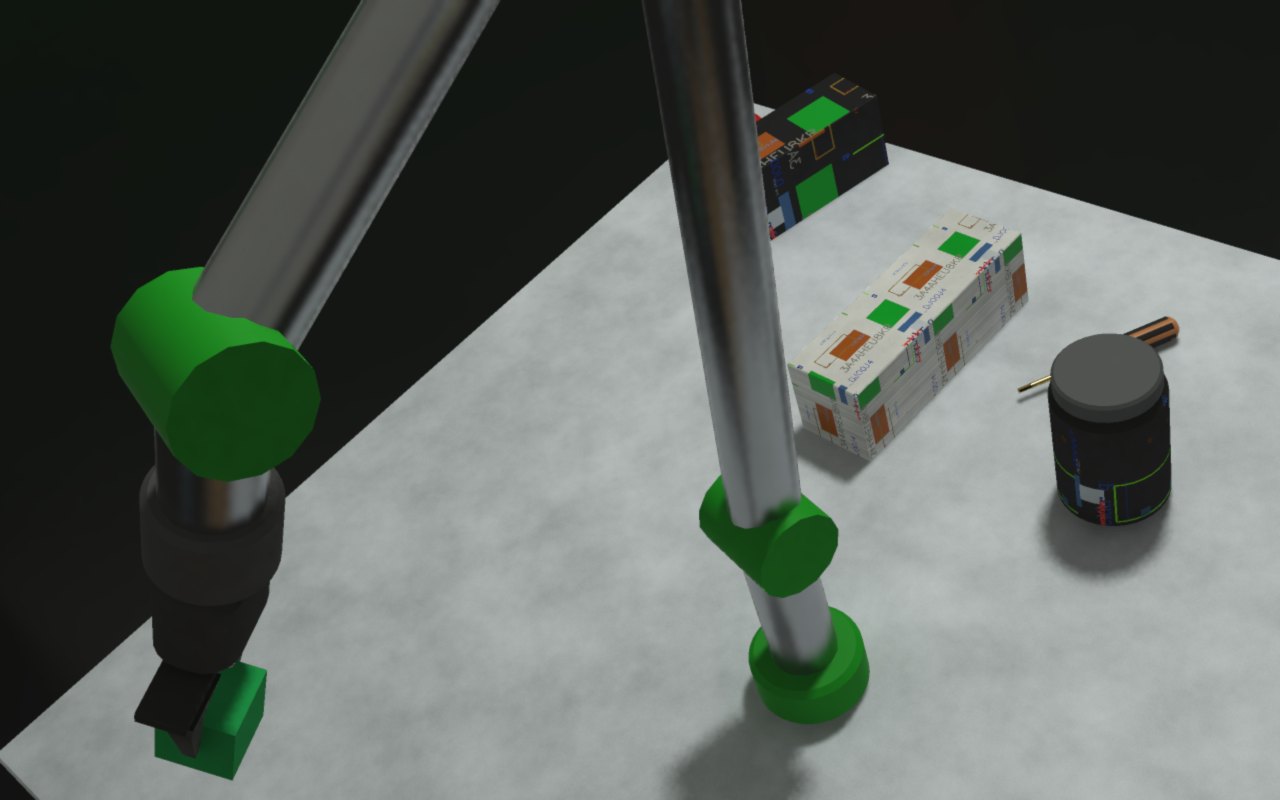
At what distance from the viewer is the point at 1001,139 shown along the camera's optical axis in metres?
2.331

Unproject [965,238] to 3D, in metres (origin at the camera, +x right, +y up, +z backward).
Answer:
(0.245, 0.122, -1.171)

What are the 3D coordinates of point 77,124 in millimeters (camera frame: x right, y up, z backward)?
(-1123, 550, -3106)

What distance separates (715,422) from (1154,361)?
0.312 metres

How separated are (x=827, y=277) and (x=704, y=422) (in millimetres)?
179

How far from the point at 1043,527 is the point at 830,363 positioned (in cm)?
18.7

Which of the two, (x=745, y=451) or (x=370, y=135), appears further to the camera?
(x=745, y=451)

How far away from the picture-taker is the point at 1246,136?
219.7 centimetres

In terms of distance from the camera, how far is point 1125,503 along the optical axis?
1.014 metres

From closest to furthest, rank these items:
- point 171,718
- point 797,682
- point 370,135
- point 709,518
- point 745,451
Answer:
point 370,135 < point 171,718 < point 745,451 < point 709,518 < point 797,682

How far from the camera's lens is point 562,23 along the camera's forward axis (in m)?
2.901

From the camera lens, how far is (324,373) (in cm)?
234.8

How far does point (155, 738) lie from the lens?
2.391ft

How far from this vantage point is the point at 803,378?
112.1 centimetres

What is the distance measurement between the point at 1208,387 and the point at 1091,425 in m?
0.177

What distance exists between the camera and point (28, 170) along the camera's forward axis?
302.4cm

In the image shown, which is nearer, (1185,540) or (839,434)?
(1185,540)

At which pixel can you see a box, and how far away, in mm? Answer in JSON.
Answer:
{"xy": [818, 149], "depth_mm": 1314}
